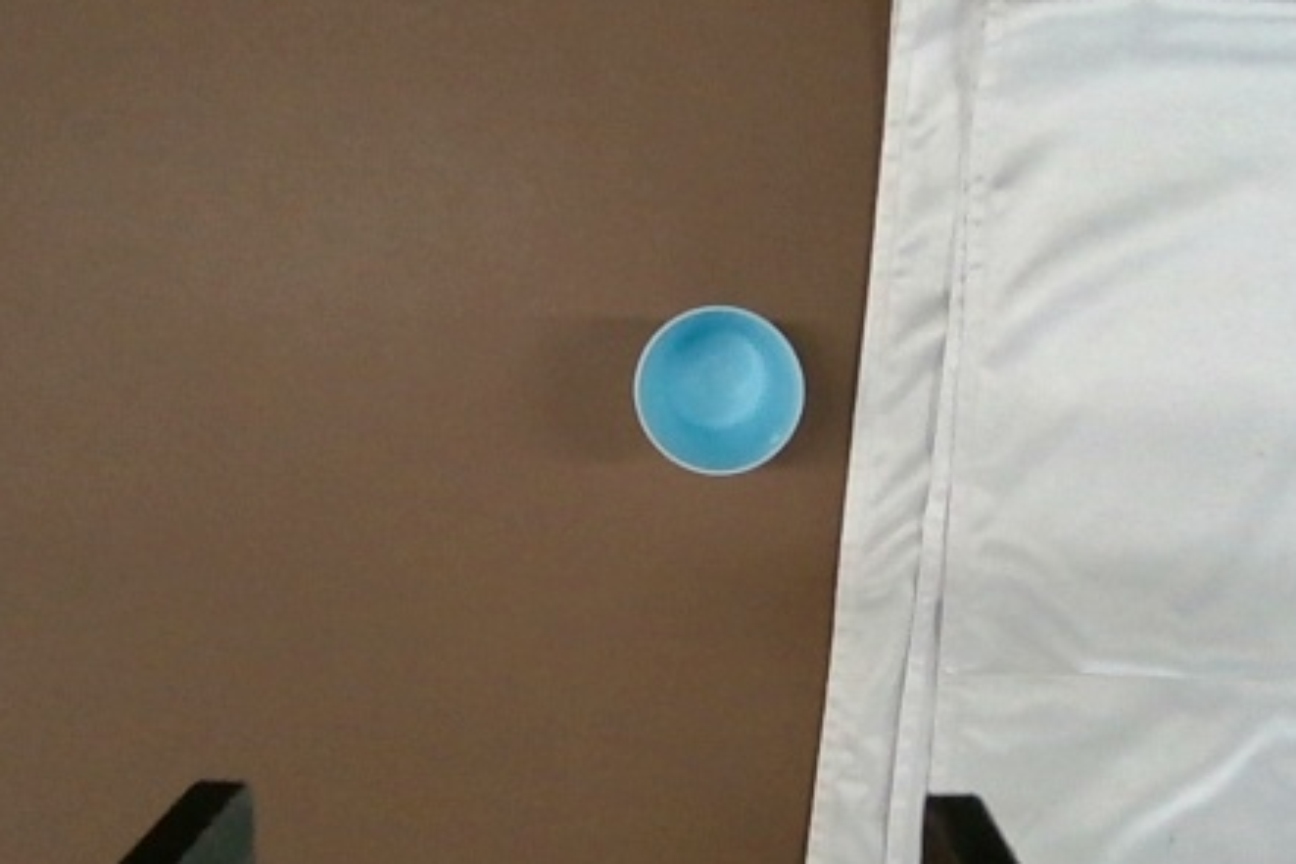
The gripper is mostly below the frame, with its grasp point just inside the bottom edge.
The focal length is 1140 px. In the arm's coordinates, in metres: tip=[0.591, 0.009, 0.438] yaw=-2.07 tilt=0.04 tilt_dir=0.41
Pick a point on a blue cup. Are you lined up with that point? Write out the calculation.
Blue cup: pixel (721, 374)
Where the gripper would land: (671, 480)
Offset right in the picture ≈ 0.028 m
Offset up in the picture ≈ 0.056 m
Picture right, in the arm's axes = (cos(yaw), sin(yaw)) = (cos(-2.07), sin(-2.07)) = (-0.479, -0.878)
Picture up, in the arm's axes = (-sin(yaw), cos(yaw)) = (0.878, -0.479)
Move = offset right × picture right + offset up × picture up = 0.028 × (-0.479, -0.878) + 0.056 × (0.878, -0.479) = (0.036, -0.051) m
Target = tip + move = (0.591, 0.009) + (0.036, -0.051) = (0.627, -0.042) m
Distance to move = √(0.036² + (-0.051)²) = 0.062 m
Lined up (within 0.02 m)? 0.062 ≥ 0.02, so no
